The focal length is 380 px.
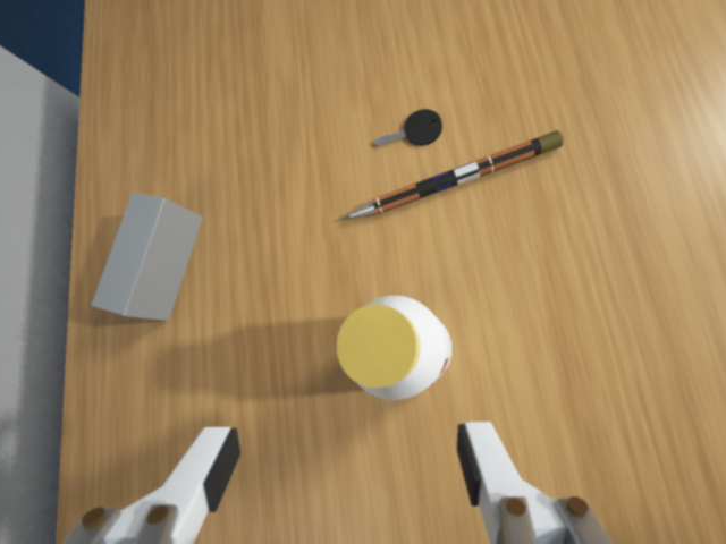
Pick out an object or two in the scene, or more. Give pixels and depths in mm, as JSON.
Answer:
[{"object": "block", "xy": [148, 258], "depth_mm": 261}, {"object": "bottle", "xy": [394, 347], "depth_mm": 137}, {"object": "pen", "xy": [461, 175], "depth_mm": 242}, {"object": "key", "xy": [416, 129], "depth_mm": 264}]

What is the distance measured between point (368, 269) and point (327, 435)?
109mm

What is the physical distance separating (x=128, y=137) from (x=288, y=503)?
1.041ft

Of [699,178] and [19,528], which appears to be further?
[19,528]

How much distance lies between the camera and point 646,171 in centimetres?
22.2

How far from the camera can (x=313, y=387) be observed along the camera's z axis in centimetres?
25.0

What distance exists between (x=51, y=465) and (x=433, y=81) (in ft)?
1.927

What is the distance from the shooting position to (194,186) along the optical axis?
30.9 centimetres

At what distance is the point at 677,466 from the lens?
0.190m

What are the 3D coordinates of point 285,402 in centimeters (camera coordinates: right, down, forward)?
(-5.1, 8.6, 25.3)

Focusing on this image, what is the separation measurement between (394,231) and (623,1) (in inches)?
8.56

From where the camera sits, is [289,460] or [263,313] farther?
[263,313]

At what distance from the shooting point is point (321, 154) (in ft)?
0.933

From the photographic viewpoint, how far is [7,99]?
500mm

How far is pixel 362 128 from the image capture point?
0.917 feet

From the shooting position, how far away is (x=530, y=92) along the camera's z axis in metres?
0.251

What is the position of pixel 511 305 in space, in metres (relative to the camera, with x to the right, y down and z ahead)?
(0.090, 0.020, 0.227)
